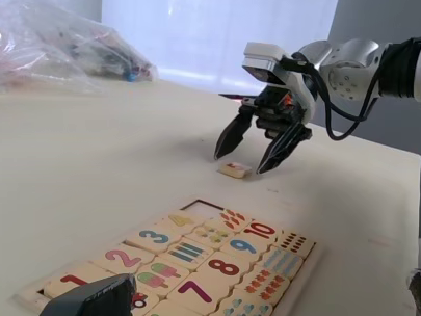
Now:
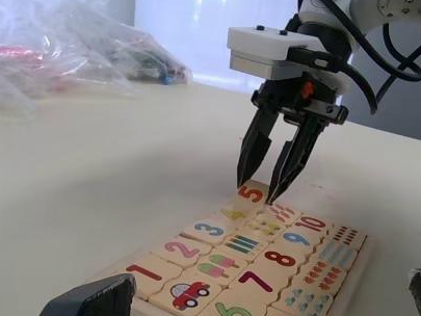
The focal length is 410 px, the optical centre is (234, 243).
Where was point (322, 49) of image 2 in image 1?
moved
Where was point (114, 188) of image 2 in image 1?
[60, 192]
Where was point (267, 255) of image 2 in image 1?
[211, 263]
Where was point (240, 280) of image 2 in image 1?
[180, 290]
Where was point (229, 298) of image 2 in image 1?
[165, 310]
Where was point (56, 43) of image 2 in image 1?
[9, 36]
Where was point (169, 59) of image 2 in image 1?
[134, 56]
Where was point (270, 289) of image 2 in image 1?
[210, 299]
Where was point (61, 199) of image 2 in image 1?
[1, 203]
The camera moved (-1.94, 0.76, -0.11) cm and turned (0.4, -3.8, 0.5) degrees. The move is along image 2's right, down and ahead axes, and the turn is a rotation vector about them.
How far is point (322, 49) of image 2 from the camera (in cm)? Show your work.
In image 1: it moved, so can't triangulate
Estimated depth ≈ 30.0 cm
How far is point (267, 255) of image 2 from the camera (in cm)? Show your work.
In image 1: (211, 263)
Lens distortion: small
Corrected for the turn = (211, 263) rotated by (-0.4, 3.8, -0.5) degrees = (238, 266)
Disparity in x = 238 - 267 = -29 px
Pixels from centre = 238 - 234 = 4 px
Depth = (focal length · move right - pixels from centre · move ahead) / disparity = (410 · (-1.94) - 4 · (-0.11)) / (-29) = (-795.4 - (-0.44)) / (-29) = -794.96 / (-29) = 27.4 cm
